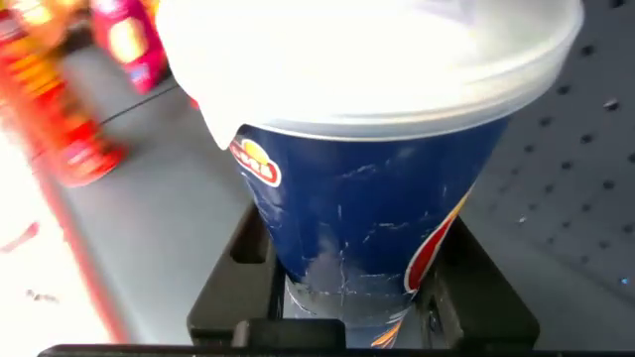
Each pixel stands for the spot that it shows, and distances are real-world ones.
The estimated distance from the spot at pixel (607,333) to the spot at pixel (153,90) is 55.3 centimetres.
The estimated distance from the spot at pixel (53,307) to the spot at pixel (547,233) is 42.4 centimetres.
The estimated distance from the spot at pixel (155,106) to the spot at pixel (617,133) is 47.5 centimetres.
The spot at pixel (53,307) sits 28.2 centimetres from the camera.
